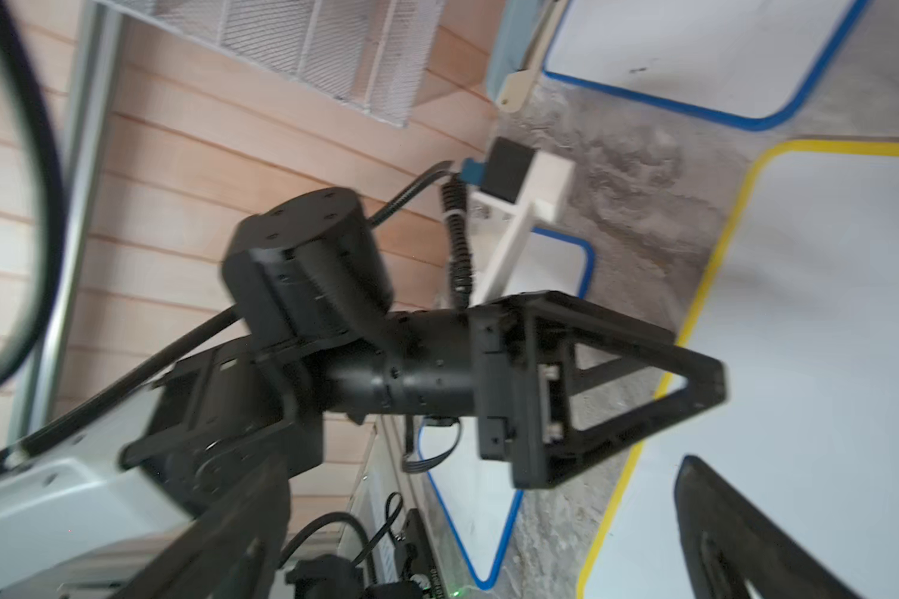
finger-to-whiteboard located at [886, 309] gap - 18.7cm
